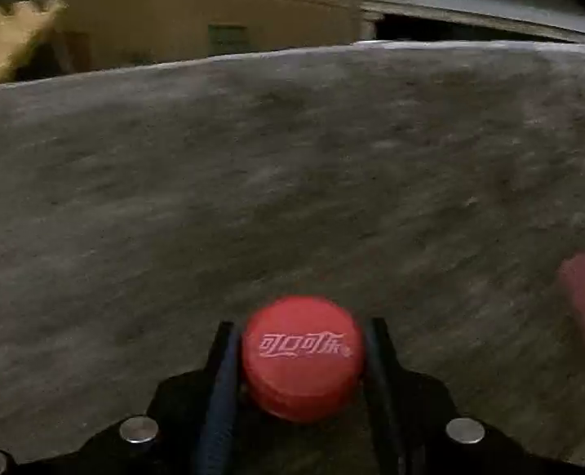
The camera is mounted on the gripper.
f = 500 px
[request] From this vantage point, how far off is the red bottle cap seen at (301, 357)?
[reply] 11.3 centimeters
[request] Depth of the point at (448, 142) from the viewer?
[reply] 19.9 centimeters
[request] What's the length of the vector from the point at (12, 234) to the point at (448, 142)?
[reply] 18.0 centimeters
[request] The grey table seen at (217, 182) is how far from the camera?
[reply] 18.8 centimeters
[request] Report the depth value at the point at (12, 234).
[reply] 17.7 centimeters
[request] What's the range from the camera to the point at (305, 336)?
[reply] 11.6 centimeters
